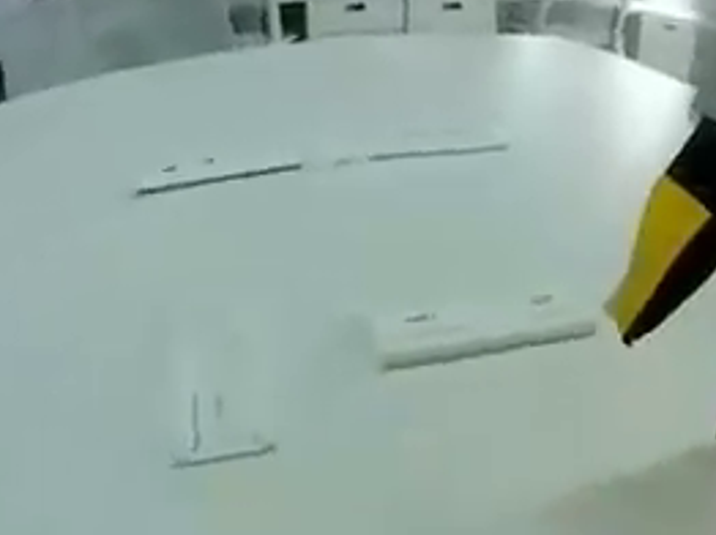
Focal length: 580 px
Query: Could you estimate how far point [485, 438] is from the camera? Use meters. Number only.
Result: 0.199
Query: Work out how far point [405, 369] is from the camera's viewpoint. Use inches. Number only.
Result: 9.2
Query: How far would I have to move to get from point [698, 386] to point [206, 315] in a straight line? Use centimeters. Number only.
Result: 23.1
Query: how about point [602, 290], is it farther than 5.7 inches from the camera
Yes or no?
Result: yes
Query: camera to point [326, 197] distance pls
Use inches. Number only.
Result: 14.8
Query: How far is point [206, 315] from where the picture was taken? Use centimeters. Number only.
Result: 27.1
